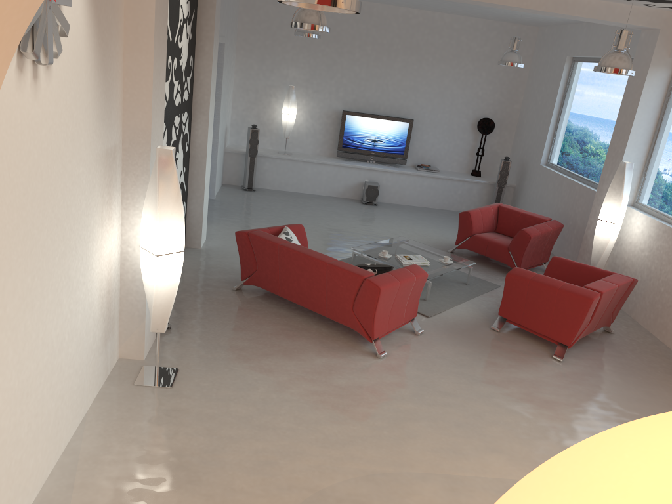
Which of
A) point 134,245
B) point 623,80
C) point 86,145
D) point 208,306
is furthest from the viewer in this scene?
point 623,80

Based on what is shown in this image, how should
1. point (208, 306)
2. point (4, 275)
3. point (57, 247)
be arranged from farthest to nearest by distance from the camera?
1. point (208, 306)
2. point (57, 247)
3. point (4, 275)

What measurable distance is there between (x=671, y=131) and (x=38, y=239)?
6908 millimetres

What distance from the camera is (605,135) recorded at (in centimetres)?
834

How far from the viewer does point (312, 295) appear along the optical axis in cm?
556

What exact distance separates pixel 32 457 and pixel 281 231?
3.55m

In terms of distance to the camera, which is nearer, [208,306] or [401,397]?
[401,397]

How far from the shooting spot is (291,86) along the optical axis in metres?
10.6

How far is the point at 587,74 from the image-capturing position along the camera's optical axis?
9.07 m

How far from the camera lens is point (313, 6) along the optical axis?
2.77m

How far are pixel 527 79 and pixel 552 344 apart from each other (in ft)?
22.1

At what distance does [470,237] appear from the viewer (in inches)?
326

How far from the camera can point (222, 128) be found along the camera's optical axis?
9.92 m

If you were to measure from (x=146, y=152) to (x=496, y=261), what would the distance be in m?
5.75

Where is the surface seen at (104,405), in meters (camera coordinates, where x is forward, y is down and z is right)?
(4.07, 1.08, -1.62)

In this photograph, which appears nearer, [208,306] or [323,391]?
[323,391]

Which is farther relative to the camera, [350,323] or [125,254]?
[350,323]

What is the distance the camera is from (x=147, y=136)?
412 centimetres

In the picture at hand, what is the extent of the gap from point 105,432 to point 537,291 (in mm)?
4131

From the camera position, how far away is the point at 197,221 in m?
7.22

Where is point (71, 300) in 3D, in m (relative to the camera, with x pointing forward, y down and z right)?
(3.45, 0.29, -1.57)

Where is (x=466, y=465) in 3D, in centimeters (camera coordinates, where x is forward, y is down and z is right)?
(397, 146, 89)

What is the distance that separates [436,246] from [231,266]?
3.36m
